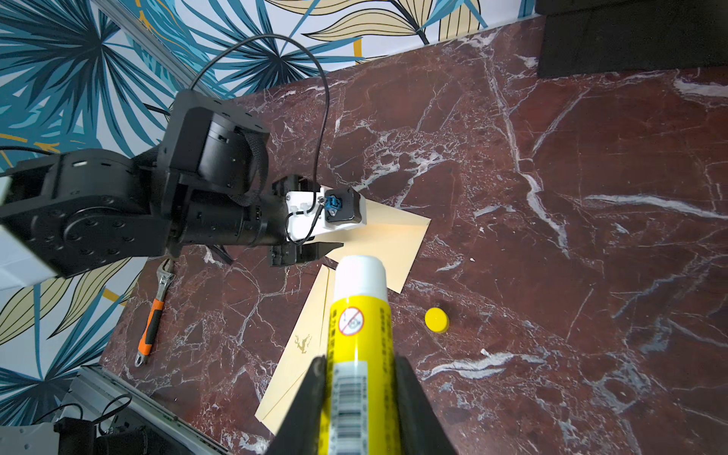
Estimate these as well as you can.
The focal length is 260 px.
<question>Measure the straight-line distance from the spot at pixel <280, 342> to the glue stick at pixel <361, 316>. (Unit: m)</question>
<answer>about 0.357 metres</answer>
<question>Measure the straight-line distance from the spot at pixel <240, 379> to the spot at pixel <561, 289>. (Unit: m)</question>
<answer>about 0.457 metres</answer>
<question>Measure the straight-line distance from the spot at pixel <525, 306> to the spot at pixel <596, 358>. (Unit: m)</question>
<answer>about 0.069 metres</answer>
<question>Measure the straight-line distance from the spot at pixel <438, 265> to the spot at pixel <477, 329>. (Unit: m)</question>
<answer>about 0.084 metres</answer>
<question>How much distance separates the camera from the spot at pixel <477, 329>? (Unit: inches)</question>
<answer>about 11.8 inches</answer>
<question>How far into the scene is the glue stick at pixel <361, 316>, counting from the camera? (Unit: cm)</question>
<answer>about 9.3 centimetres</answer>
